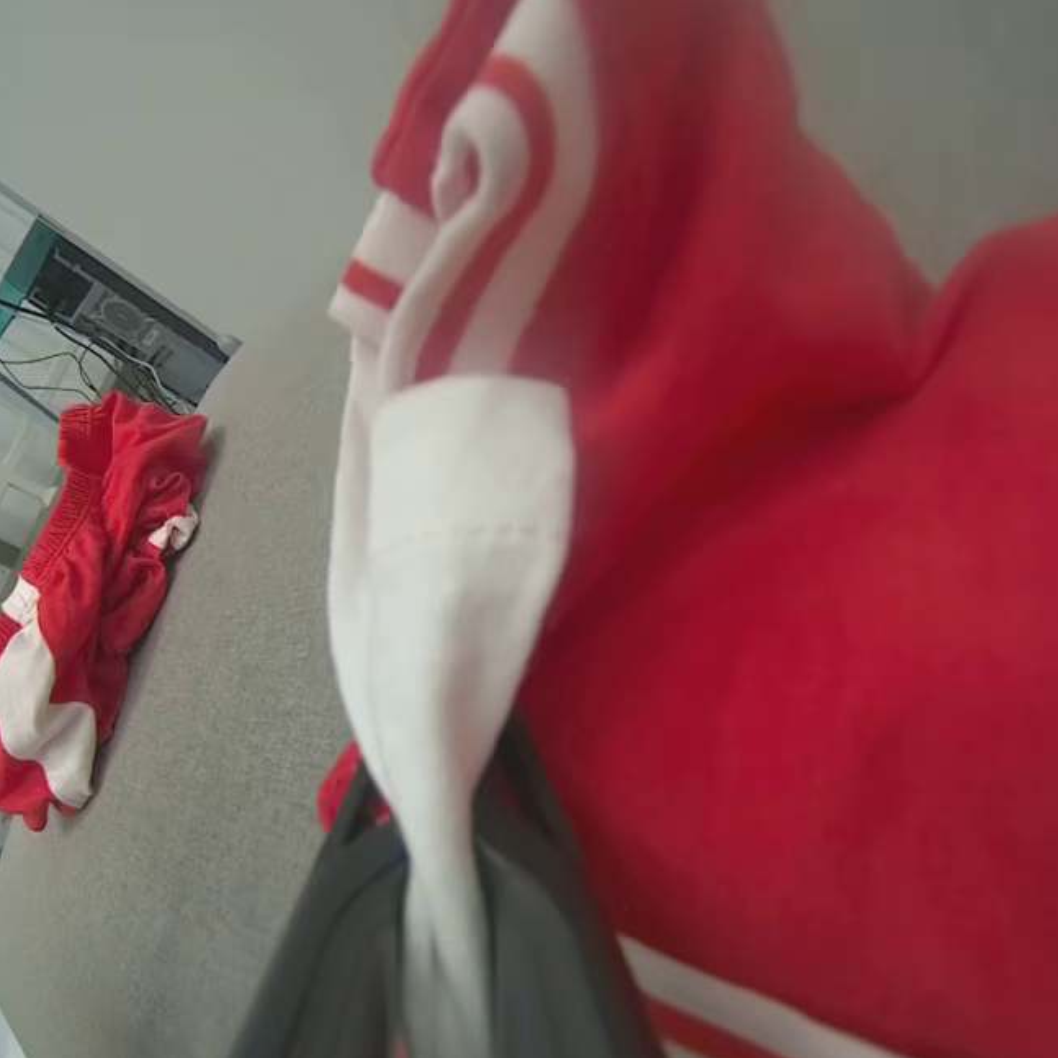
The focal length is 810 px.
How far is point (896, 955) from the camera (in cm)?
10.0
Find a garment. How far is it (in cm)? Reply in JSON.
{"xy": [89, 589], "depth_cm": 37.3}
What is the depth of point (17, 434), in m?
2.223
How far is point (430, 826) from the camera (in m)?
0.075
